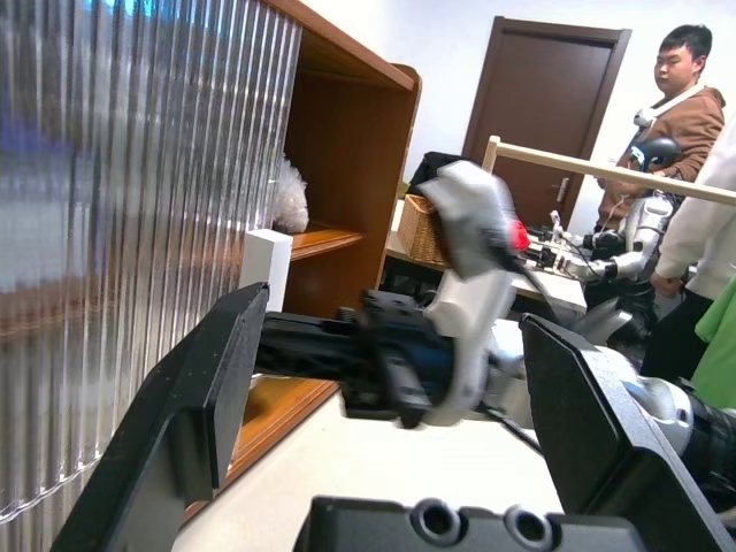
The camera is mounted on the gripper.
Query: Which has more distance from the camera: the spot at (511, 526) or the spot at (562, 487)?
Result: The spot at (562, 487)
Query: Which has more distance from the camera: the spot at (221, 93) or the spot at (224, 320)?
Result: The spot at (221, 93)
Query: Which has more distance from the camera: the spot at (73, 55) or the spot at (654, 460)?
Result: The spot at (73, 55)
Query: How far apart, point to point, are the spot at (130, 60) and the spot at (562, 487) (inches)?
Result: 7.4 in
